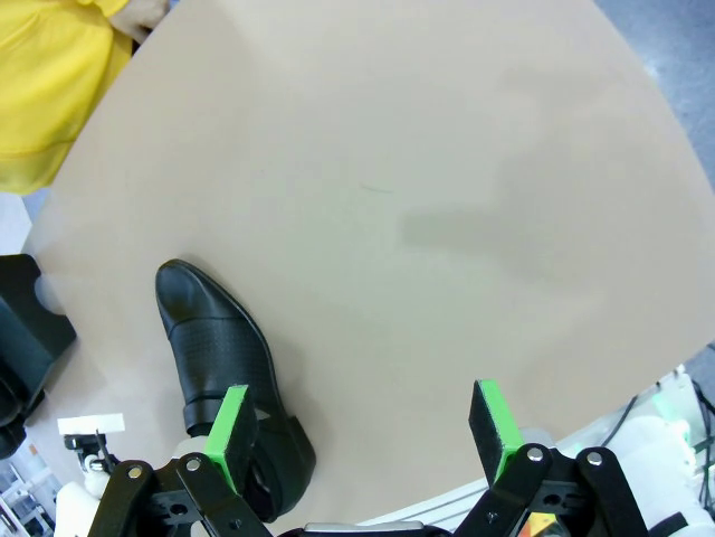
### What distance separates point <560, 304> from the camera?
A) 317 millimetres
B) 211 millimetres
A)

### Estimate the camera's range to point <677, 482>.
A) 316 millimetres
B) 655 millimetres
A)

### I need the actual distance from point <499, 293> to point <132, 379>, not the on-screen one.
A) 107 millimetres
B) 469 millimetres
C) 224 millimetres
B)

